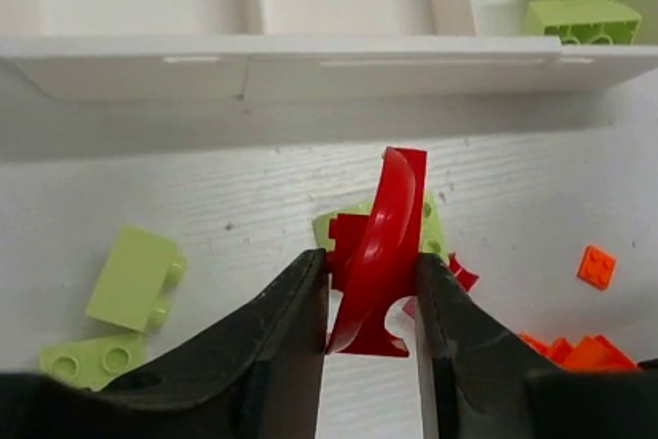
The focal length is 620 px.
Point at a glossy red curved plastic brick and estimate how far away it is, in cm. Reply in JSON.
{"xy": [383, 245], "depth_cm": 13.7}
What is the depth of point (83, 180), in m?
0.233
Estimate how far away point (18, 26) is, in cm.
21.3
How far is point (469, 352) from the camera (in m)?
0.086
